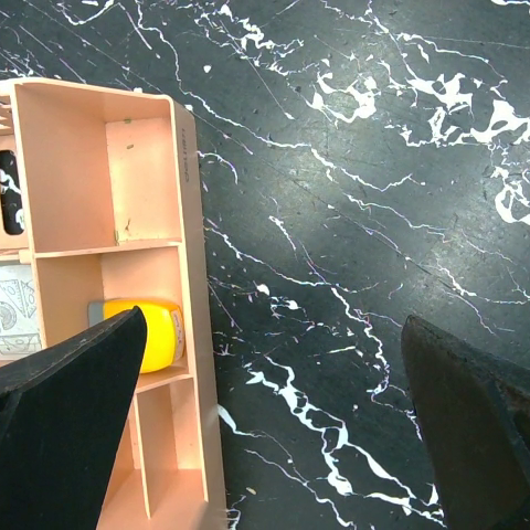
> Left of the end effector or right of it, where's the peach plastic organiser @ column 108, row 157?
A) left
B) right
A) left
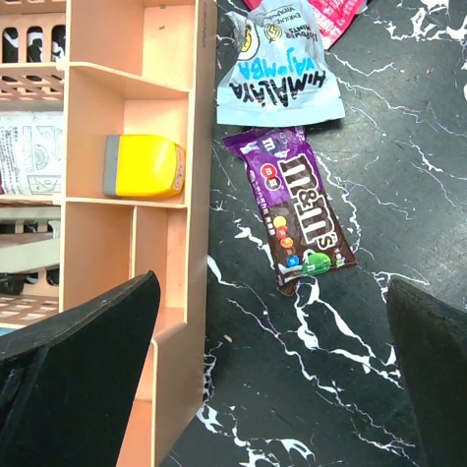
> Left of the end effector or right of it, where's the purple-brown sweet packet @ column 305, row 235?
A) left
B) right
B) right
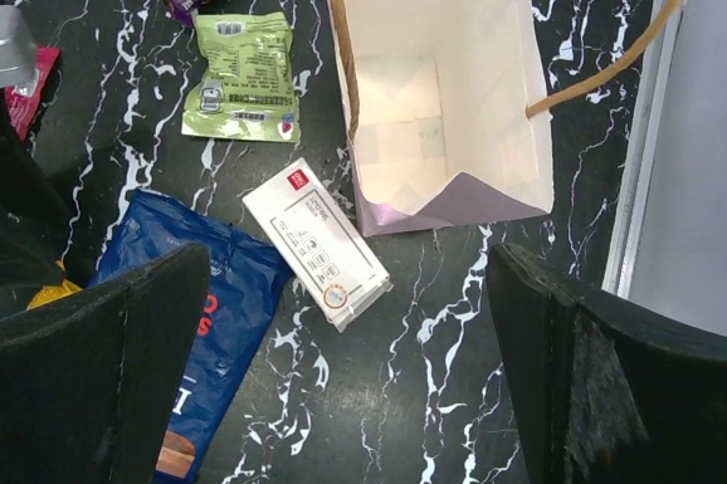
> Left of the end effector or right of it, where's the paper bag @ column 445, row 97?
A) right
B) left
A) right
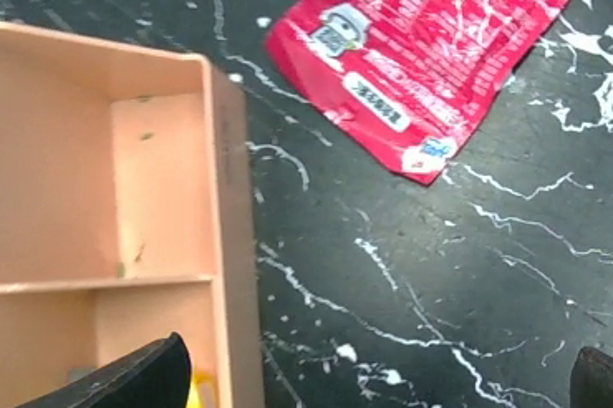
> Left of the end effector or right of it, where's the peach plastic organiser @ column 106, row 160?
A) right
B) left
B) left
